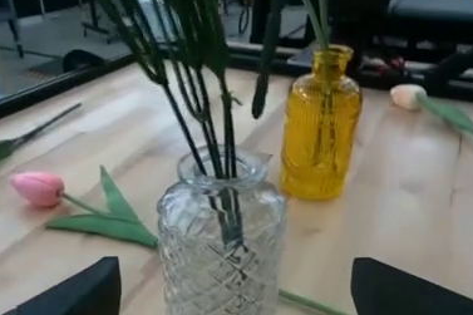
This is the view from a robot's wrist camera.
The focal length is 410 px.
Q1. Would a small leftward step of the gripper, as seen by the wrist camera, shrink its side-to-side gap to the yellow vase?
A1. no

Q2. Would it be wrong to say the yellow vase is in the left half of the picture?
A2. yes

